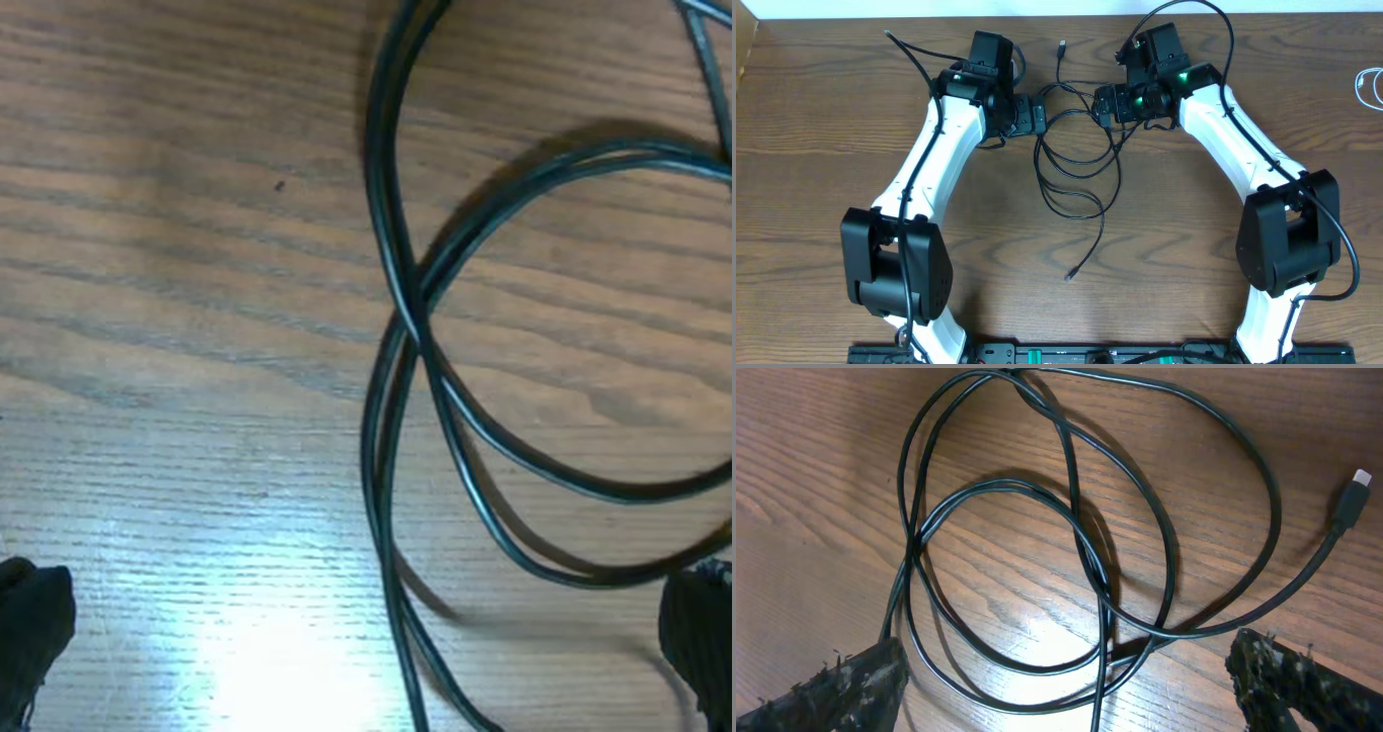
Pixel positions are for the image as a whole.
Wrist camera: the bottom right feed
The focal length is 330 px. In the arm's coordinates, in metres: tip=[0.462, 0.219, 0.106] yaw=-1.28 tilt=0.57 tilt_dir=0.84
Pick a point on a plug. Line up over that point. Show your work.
Plug: pixel (1355, 487)
Going straight down, the gripper lands at: (1112, 616)
Error right in the picture ≈ 0.116 m
Error up in the picture ≈ 0.067 m
Picture right, in the arm's axes = (cos(yaw), sin(yaw)) = (cos(-1.28), sin(-1.28)) = (0.287, -0.958)
Picture up, in the arm's axes = (-sin(yaw), cos(yaw)) = (0.958, 0.287)
Move = error right × picture right + error up × picture up = 0.116 × (0.287, -0.958) + 0.067 × (0.958, 0.287) = (0.097, -0.092) m
Goal = tip + move = (0.462, 0.219) + (0.097, -0.092) = (0.559, 0.127) m
Length of the move = √(0.097² + (-0.092)²) = 0.134 m
Lined up before moving (within 0.02 m)? 0.134 ≥ 0.02, so no
